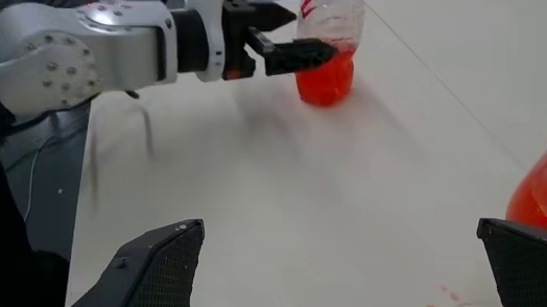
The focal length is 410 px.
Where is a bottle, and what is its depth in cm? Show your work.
Pixel: (331, 17)
Edges: (298, 18), (362, 28)
Size in the image = sqrt((362 - 298)^2 + (28 - 18)^2) = 65 px
Actual size ≈ 6.3 cm
Depth = focal length * actual size / size in the image = 410 * 6.3 / 65 = 39.7 cm
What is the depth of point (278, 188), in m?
0.35
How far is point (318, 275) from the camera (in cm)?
29.6
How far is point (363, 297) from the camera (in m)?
0.29
